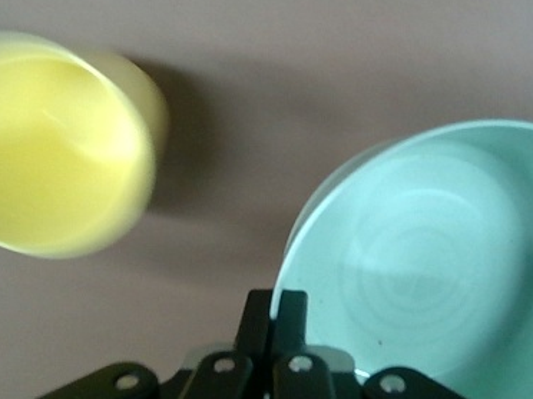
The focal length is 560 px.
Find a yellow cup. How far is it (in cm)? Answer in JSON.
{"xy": [35, 138], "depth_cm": 25.1}
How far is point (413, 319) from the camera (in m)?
0.219
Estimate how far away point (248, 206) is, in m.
0.285
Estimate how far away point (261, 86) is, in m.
0.272
